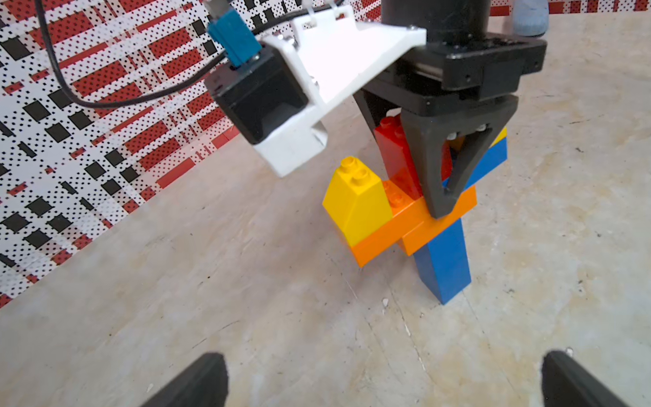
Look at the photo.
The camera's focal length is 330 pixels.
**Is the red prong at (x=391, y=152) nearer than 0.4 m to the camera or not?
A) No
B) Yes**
B

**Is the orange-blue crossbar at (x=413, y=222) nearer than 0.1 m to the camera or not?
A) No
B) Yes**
A

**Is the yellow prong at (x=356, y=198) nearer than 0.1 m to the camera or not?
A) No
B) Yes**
A

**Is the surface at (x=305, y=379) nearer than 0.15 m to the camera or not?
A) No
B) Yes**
A

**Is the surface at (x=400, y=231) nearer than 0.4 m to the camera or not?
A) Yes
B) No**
A

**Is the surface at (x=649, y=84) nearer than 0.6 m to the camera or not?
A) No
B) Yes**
B

